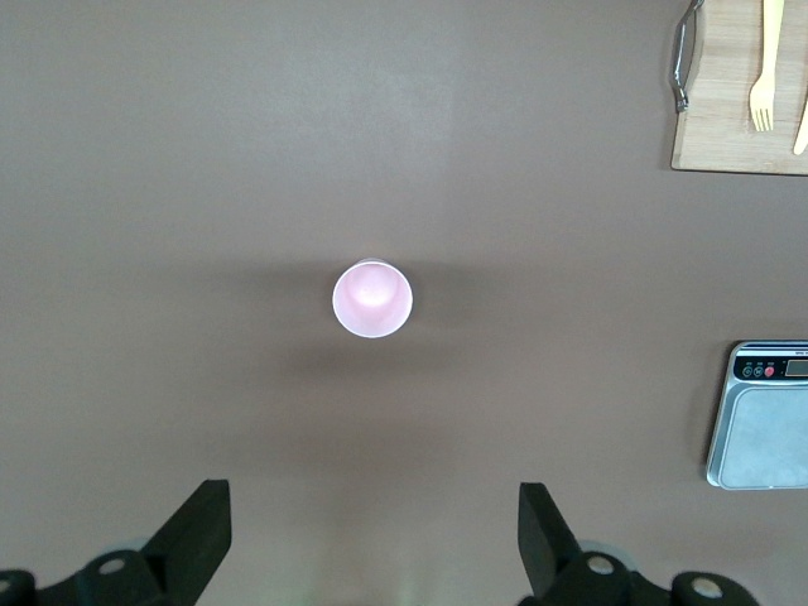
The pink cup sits 39.5 centimetres from the gripper's fingertips.
